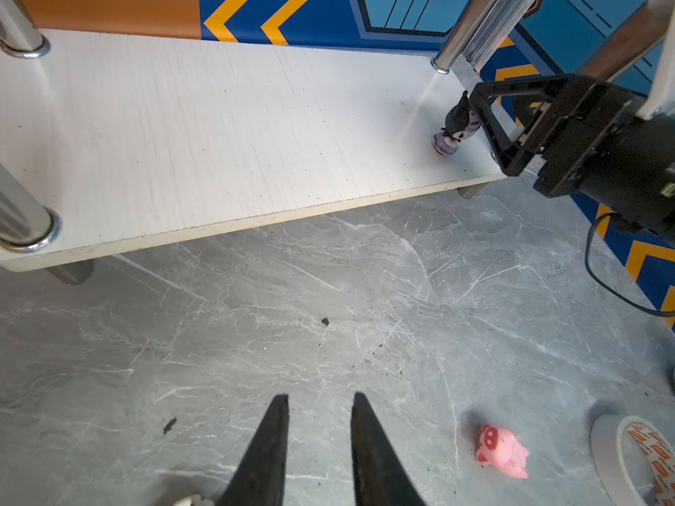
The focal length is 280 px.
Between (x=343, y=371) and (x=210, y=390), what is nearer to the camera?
(x=210, y=390)

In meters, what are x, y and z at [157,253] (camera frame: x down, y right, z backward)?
(0.000, -0.162, -0.243)

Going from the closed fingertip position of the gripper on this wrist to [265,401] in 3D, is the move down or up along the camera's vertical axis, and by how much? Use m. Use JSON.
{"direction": "down", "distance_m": 0.064}

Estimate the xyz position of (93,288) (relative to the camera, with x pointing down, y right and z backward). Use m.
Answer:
(0.027, -0.197, -0.215)

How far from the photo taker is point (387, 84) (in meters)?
0.352

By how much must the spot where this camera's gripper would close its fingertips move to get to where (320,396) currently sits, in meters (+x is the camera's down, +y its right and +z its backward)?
(0.067, -0.009, -0.151)

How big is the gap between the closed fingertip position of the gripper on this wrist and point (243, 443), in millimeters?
160

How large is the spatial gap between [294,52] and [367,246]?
0.223 metres

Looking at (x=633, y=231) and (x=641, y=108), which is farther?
(x=633, y=231)

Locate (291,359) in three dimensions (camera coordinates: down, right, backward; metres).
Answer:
(0.087, -0.042, -0.249)

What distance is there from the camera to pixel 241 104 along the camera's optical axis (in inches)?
10.17

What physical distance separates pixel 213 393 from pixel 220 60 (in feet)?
0.944

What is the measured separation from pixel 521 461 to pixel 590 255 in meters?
0.355

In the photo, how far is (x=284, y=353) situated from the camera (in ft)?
0.817

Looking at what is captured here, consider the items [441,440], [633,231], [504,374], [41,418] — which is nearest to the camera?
[41,418]

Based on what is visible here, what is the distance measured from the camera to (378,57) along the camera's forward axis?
371 millimetres

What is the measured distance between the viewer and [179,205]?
0.657 feet

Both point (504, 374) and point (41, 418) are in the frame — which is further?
point (504, 374)

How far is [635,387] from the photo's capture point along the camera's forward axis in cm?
38.5

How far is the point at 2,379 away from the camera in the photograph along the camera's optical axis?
177mm

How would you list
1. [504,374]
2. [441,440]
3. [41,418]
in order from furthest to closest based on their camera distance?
1. [504,374]
2. [441,440]
3. [41,418]

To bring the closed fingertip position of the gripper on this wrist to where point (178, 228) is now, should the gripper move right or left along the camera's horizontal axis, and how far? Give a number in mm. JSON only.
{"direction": "left", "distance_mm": 106}

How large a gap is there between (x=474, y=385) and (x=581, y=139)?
227 mm

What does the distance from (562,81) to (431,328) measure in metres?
0.222

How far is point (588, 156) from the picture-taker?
0.197m

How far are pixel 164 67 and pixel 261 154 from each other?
0.119 m

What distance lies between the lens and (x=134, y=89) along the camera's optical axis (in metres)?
0.225
